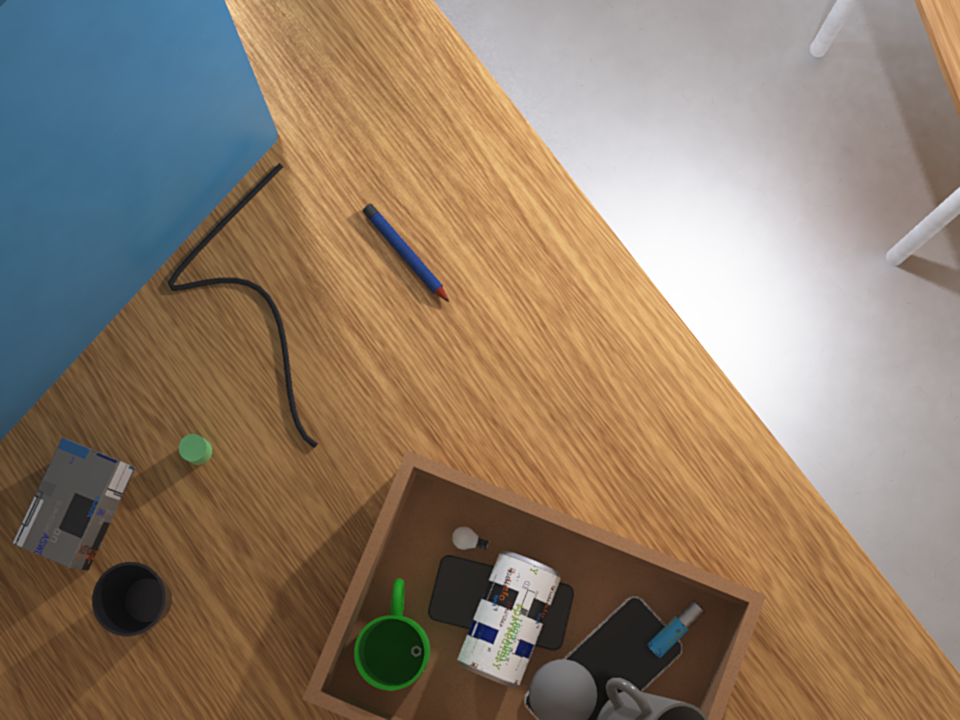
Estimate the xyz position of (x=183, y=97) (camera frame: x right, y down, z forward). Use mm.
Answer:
(-268, -237, 1217)

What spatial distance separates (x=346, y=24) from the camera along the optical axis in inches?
59.33

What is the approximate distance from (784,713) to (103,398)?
0.777 m

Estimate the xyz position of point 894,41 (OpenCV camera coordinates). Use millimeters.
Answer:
(704, -541, 2288)

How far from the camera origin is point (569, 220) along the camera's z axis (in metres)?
1.464

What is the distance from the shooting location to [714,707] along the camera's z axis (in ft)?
4.244

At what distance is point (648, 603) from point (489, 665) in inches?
7.35

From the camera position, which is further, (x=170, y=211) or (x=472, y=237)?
(x=472, y=237)

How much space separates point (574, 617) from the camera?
1380 millimetres

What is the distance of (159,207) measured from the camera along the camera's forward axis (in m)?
1.341

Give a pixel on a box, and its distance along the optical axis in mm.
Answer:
(74, 505), 1334 mm

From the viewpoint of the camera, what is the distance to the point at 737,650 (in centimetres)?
130.4

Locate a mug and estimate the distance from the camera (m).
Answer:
(392,647), 1.370 m

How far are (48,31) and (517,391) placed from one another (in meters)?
0.639

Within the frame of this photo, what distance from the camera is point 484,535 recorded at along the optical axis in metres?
1.396

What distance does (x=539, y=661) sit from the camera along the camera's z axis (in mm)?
1371

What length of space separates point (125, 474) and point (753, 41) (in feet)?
4.564

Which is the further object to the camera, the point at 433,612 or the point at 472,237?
the point at 472,237
